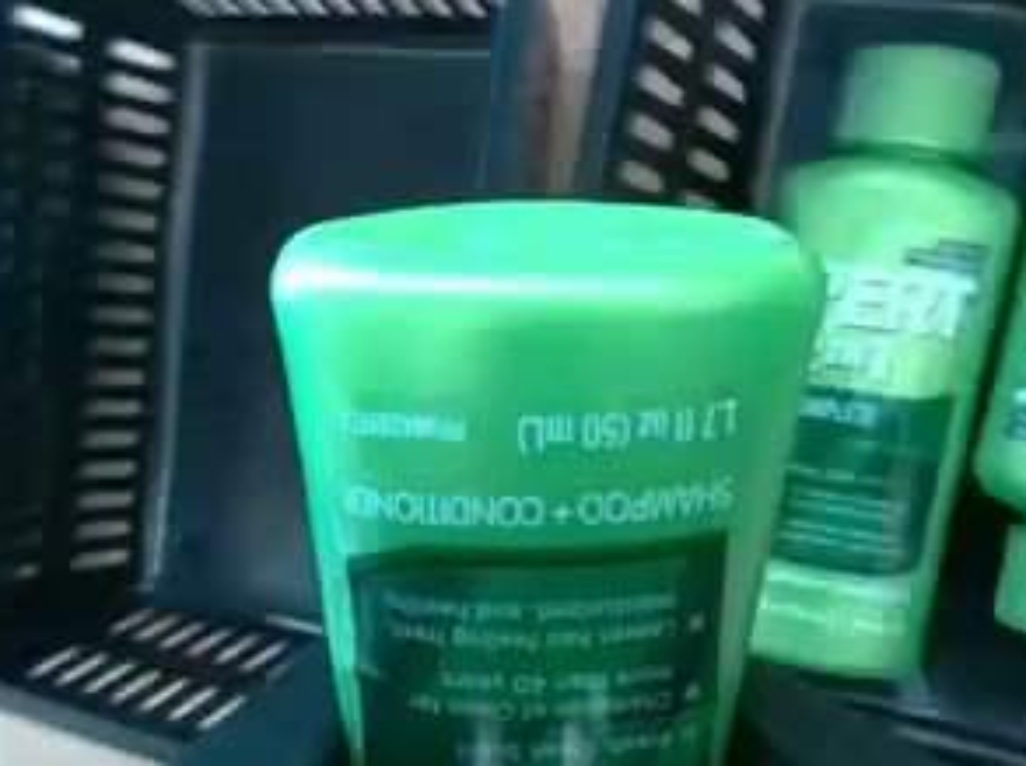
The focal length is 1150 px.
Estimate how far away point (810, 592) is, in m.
0.176
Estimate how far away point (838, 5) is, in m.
0.194
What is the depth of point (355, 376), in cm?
7.1
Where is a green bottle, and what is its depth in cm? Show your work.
Position in the image: (905, 225)
Edge pixels: (868, 677), (912, 45)
Size in pixels = √((912 − 868)² + (677 − 45)²) = 634 px
Real size ≈ 9.8 cm
Depth = focal length × real size / size in pixels = 1150 × 9.8 / 634 = 17.8 cm
